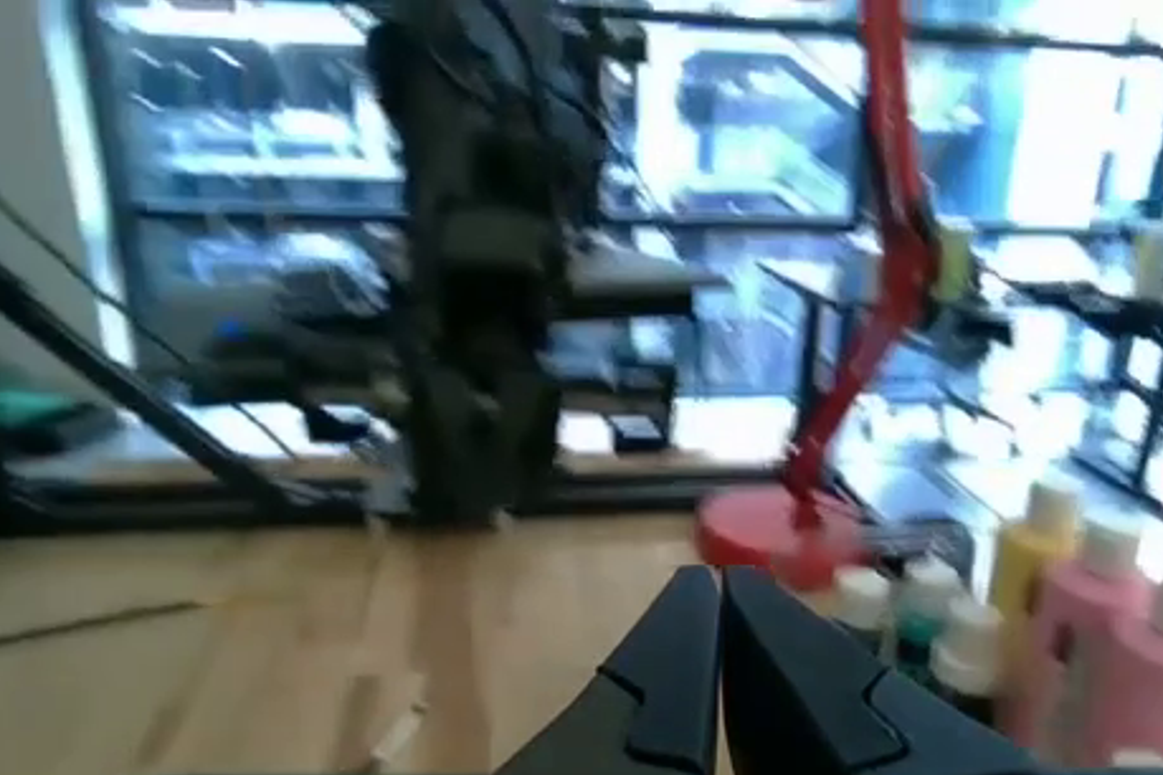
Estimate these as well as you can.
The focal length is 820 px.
<question>Please determine how far apart the yellow bottle at <1035, 543> and the white cap at <969, 652> are. Measure in mm.</question>
<answer>63</answer>
<question>How much does the white cap at <969, 652> measure along its longest side? Measure in mm.</question>
<answer>46</answer>
<question>From the camera, how far is the yellow bottle? Measure in mm.</question>
<answer>402</answer>
